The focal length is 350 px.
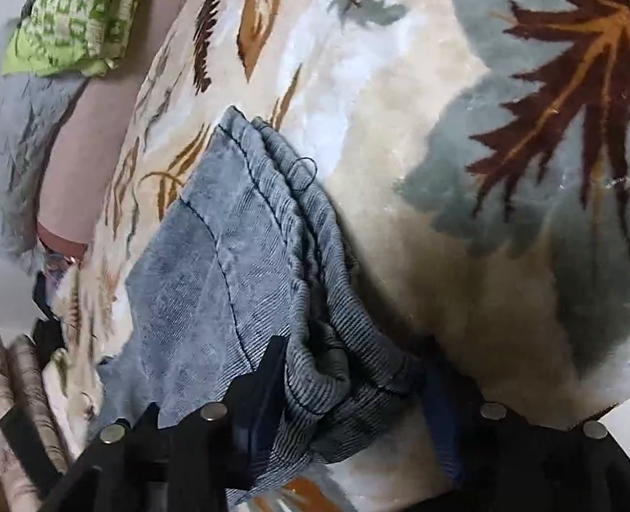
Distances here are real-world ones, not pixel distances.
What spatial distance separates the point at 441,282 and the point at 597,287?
0.050m

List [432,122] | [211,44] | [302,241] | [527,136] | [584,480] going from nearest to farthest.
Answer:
[584,480]
[527,136]
[432,122]
[302,241]
[211,44]

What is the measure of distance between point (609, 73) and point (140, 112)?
587mm

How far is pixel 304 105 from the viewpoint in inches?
6.65

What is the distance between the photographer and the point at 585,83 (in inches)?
2.94

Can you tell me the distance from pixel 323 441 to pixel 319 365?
0.109 feet

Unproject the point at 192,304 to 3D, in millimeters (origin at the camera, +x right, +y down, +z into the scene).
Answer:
(-75, 30, 203)

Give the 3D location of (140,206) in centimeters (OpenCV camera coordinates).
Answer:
(-20.7, -5.7, 37.5)

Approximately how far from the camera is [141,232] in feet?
1.154

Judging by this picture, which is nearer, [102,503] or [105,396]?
[102,503]

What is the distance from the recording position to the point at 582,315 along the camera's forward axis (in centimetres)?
7.8

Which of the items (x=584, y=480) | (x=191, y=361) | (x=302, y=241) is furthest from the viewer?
(x=191, y=361)

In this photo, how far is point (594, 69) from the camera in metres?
0.072

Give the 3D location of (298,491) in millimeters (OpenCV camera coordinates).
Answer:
(-12, 122, 154)

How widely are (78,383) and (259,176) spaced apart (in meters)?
0.717

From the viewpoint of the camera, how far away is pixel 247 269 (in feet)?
0.537

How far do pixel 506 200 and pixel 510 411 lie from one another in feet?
0.201

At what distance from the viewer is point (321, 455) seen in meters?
0.123

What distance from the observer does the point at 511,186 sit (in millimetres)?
93

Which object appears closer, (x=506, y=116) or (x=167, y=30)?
(x=506, y=116)

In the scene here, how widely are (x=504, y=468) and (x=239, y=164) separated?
17.1 cm

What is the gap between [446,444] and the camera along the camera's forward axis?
0.243 feet

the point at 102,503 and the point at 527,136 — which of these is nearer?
the point at 102,503
